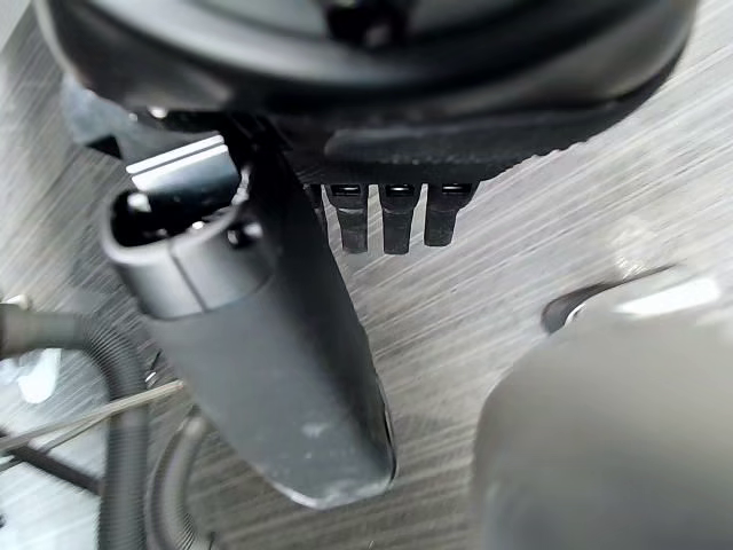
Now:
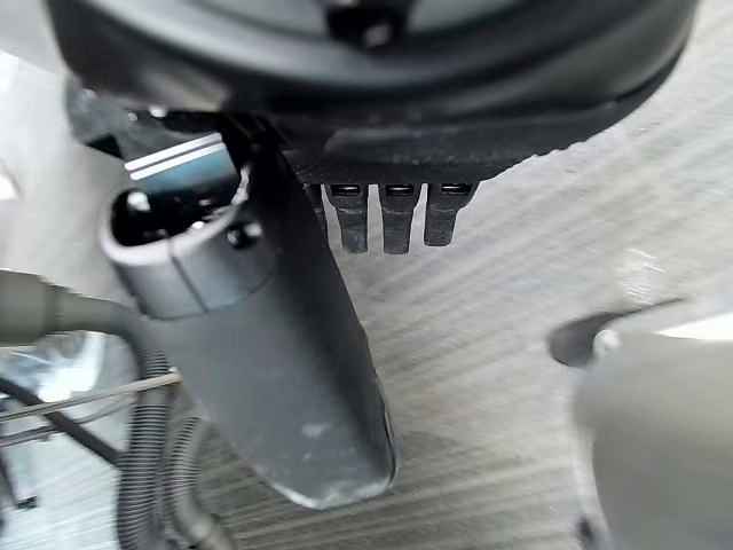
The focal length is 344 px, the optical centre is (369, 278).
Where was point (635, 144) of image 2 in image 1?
hidden
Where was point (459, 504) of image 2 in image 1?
[455, 482]
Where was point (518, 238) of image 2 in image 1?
[510, 211]
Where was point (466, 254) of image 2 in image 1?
[456, 230]
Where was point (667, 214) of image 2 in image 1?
[662, 181]
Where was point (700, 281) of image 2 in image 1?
[694, 248]
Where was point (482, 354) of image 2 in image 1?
[476, 333]
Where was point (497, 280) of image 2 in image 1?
[489, 255]
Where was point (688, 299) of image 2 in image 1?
[679, 266]
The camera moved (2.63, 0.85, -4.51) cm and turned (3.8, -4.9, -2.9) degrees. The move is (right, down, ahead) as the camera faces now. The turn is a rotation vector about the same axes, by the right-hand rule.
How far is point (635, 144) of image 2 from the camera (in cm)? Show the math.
Same point in image 1: hidden, so can't triangulate
Depth ≈ 52.7 cm
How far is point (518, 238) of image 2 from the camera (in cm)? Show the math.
Same point in image 1: (510, 211)
Lens distortion: small
With the camera's turn undone = (510, 211) rotated by (-3.8, 4.9, 2.9) degrees = (547, 240)
Parallax in x = 547 − 518 = 29 px
Pixels from centre = 547 − 369 = 178 px
Depth = (focal length × move right − pixels from centre × move ahead) / parallax = (344 × 2.63 − 178 × (-4.51)) / 29 = (904.72 − (-802.78)) / 29 = 1707.5 / 29 = 58.9 cm
